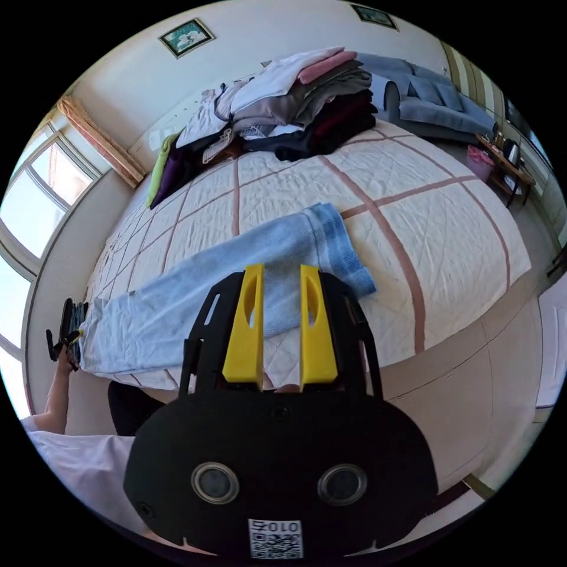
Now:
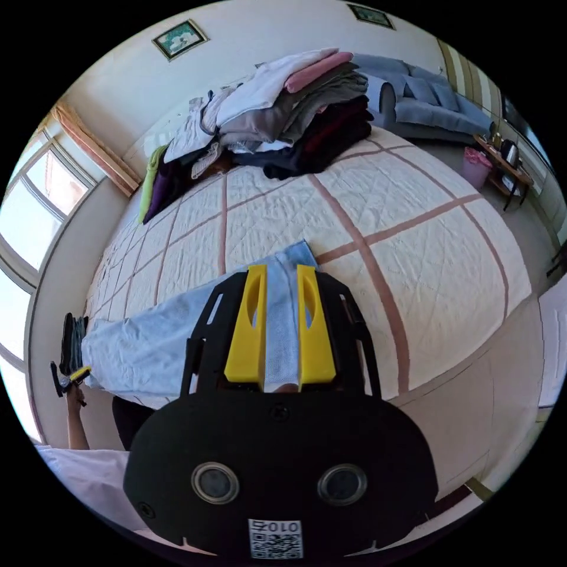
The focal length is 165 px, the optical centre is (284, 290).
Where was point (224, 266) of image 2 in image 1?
[237, 229]
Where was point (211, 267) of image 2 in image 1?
[224, 232]
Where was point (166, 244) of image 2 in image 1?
[175, 221]
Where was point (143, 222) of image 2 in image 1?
[150, 207]
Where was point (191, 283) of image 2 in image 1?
[203, 248]
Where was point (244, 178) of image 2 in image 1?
[255, 161]
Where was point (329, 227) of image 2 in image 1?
[340, 194]
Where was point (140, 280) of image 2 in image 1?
[147, 256]
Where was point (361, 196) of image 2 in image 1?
[367, 171]
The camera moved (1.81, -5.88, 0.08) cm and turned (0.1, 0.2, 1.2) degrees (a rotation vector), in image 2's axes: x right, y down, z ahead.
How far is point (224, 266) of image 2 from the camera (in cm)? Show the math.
Same point in image 1: (237, 229)
Lens distortion: small
Corrected for the turn = (237, 229) rotated by (-0.1, -0.2, -1.2) degrees = (235, 230)
Parallax in y = 230 - 266 = -36 px
Pixels from centre = 230 - 290 = -60 px
Depth = (focal length · move down - pixels from centre · move ahead) / parallax = (165 · (-5.88) - (-60) · 0.08) / (-36) = (-970.2 - (-4.8)) / (-36) = -965.4 / (-36) = 26.8 cm
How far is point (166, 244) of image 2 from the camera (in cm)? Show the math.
Same point in image 1: (175, 221)
Lens distortion: too large to triangulate
Depth by eye ≈ 38.0 cm
